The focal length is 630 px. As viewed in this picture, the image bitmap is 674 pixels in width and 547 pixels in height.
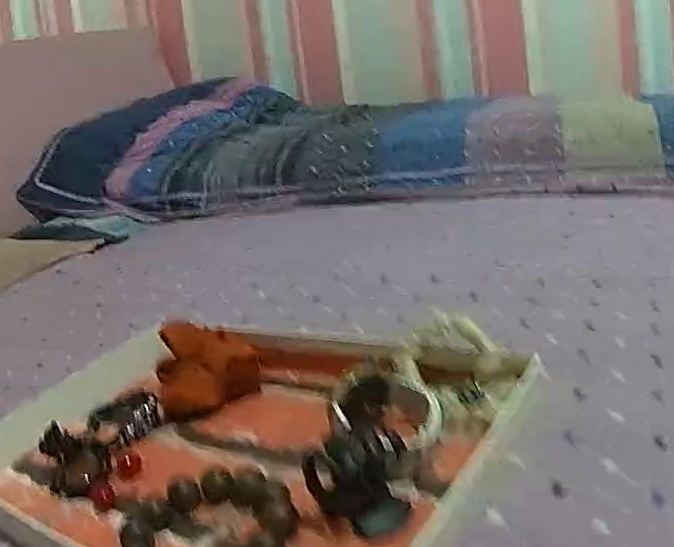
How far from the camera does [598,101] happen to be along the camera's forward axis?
3.353ft

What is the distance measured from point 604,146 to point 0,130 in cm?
138.7

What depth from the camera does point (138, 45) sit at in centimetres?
191.3

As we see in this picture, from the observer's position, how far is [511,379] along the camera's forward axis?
0.368m

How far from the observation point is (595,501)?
27.4 centimetres

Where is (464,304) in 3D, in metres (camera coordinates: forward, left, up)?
(0.548, -0.112, -0.027)

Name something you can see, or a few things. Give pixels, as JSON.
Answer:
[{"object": "bead bracelet", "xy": [219, 521]}]

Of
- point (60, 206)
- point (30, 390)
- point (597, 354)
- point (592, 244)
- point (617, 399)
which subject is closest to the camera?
point (617, 399)

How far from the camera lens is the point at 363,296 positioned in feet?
2.012

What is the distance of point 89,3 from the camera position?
1.817m

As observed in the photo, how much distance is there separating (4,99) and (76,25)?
46.3cm

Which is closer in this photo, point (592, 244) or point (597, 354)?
point (597, 354)

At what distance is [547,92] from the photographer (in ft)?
5.054

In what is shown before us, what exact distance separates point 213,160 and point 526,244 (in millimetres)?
786

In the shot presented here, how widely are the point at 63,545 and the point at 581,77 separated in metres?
1.577

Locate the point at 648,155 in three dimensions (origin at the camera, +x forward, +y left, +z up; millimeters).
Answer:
(905, -485, 205)

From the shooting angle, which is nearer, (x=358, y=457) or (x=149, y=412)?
(x=358, y=457)

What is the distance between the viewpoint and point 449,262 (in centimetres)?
67.9
